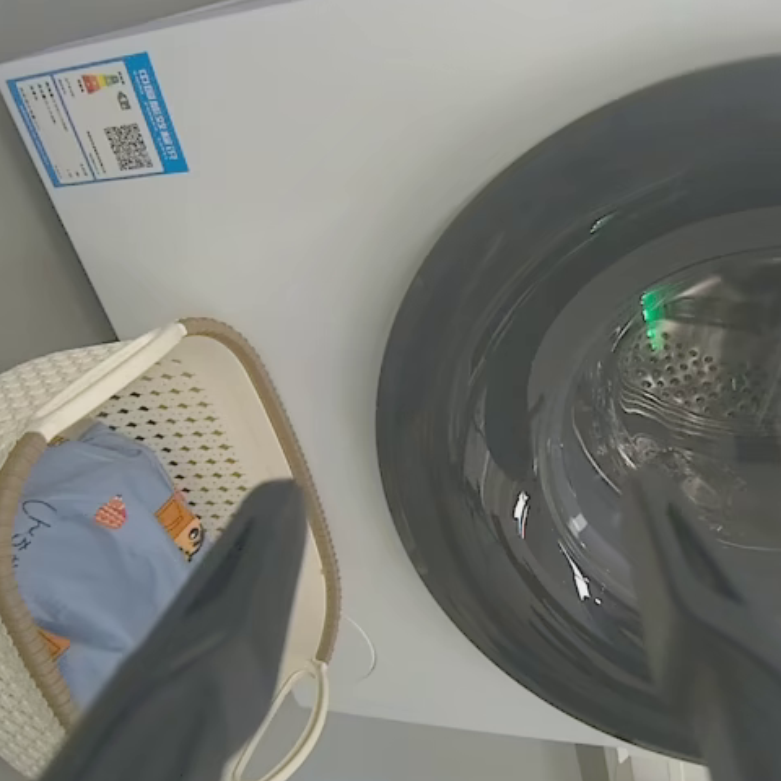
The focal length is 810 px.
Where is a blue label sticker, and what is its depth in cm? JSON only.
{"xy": [91, 106], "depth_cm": 45.6}
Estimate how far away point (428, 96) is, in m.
0.41
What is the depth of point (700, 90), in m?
0.35
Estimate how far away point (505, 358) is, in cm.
45.5
